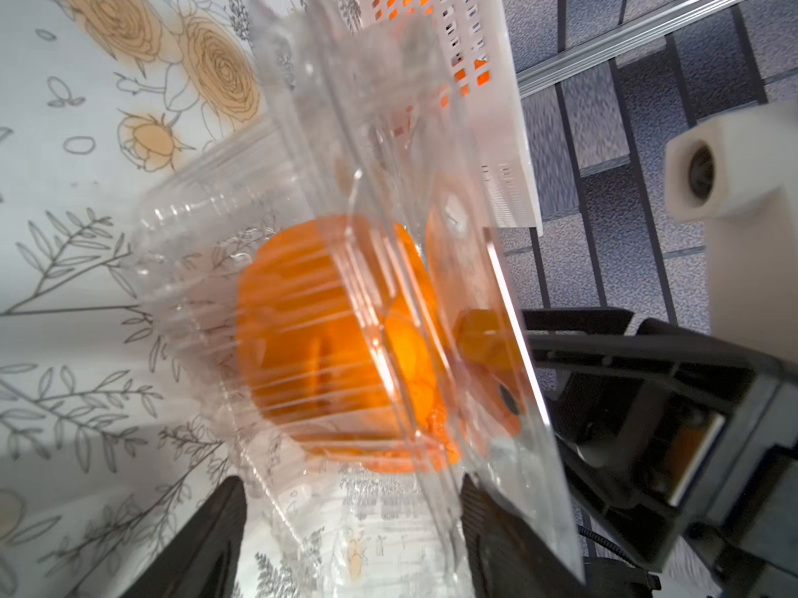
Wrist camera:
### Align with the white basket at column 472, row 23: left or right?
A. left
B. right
B

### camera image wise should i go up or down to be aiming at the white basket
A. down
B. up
B

